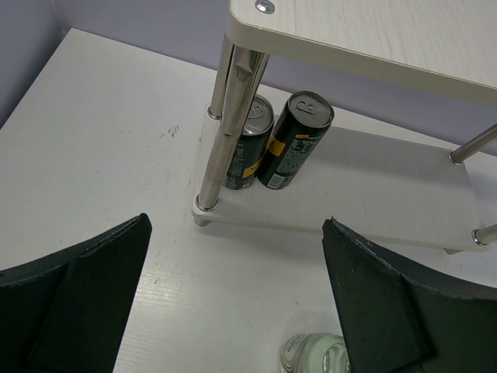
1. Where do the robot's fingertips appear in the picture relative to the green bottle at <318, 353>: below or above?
The robot's fingertips appear above the green bottle at <318, 353> in the picture.
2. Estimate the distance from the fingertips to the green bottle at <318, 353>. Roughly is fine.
I estimate 24 cm.
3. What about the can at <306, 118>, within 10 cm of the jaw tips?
Nope
